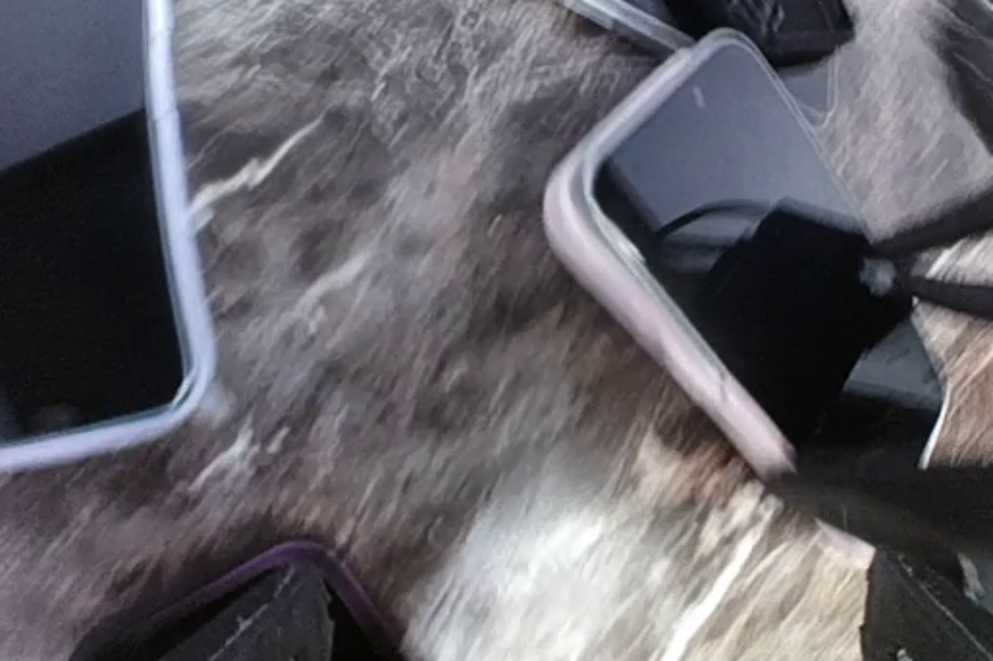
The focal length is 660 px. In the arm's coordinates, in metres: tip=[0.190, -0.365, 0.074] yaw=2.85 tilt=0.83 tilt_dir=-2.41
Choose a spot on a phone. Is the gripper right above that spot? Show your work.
Phone: at (99, 349)
Spot straight below the gripper: (465, 545)
Error right in the picture ≈ -0.084 m
Error up in the picture ≈ 0.040 m
Picture right, in the arm's axes = (cos(yaw), sin(yaw)) = (cos(2.85), sin(2.85)) = (-0.958, 0.287)
Picture up, in the arm's axes = (-sin(yaw), cos(yaw)) = (-0.287, -0.958)
Move = error right · picture right + error up · picture up = -0.084 · (-0.958, 0.287) + 0.040 · (-0.287, -0.958) = (0.069, -0.062) m
Goal = tip + move = (0.190, -0.365) + (0.069, -0.062) = (0.259, -0.427) m
Length of the move = √(0.069² + (-0.062)²) = 0.093 m
Lined up (within 0.02 m)? 0.093 ≥ 0.02, so no
